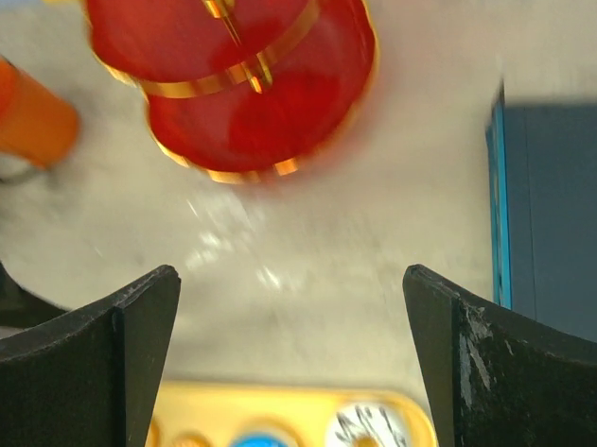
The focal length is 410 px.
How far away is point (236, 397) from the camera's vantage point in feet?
1.170

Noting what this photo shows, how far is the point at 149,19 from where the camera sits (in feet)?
1.024

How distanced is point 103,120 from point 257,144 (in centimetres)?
19.5

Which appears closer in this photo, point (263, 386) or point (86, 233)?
point (263, 386)

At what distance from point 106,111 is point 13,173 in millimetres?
136

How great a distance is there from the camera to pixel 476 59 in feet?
1.235

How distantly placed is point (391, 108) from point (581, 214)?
0.180 meters

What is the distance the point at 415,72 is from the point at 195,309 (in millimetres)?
305

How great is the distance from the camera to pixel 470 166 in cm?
35.6

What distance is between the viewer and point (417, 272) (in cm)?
13.3

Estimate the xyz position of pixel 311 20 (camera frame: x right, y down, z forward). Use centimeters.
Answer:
(0.9, -13.2, 26.8)

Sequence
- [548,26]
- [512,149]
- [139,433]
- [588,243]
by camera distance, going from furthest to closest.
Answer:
1. [548,26]
2. [512,149]
3. [588,243]
4. [139,433]

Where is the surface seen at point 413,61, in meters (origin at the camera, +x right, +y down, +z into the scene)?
(0.109, -0.153, 0.390)

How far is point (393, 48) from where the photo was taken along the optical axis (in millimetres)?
398

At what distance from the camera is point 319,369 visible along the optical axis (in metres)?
0.347

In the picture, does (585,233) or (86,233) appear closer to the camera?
(585,233)

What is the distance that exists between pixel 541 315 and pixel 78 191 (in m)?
0.455

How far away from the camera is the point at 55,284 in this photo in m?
0.430

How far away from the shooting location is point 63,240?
0.440 meters

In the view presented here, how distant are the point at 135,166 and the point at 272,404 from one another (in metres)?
0.279

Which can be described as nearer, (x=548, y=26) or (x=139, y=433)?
(x=139, y=433)

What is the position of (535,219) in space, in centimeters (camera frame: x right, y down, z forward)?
(17.1, -0.3, 29.6)

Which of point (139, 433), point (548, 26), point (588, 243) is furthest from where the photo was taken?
point (548, 26)
